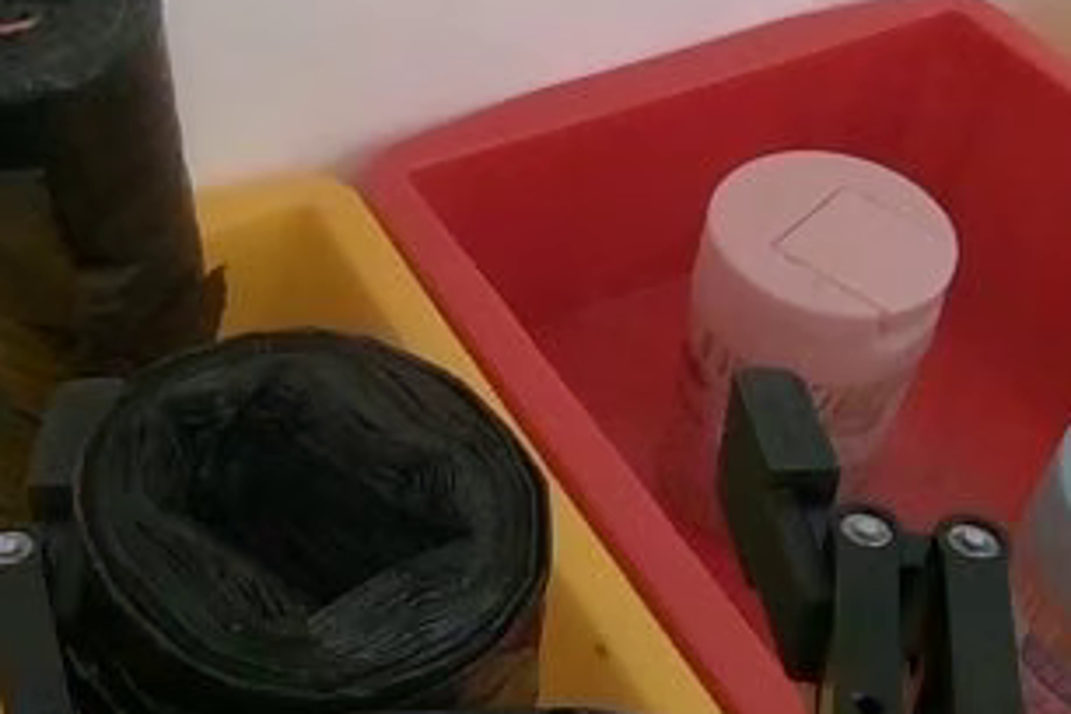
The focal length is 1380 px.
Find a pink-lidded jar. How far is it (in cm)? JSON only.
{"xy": [824, 264], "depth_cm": 28.1}
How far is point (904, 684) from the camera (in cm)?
13.5
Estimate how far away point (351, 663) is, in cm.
13.2
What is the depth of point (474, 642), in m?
0.131
